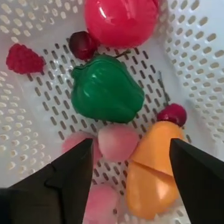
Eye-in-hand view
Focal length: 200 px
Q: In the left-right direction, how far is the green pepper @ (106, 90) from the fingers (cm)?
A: Left: 1.7 centimeters
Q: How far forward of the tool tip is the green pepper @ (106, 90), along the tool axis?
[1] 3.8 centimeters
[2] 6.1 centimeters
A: [1] 3.8 centimeters
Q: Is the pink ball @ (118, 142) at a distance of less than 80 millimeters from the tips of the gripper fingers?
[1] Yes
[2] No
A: [1] Yes
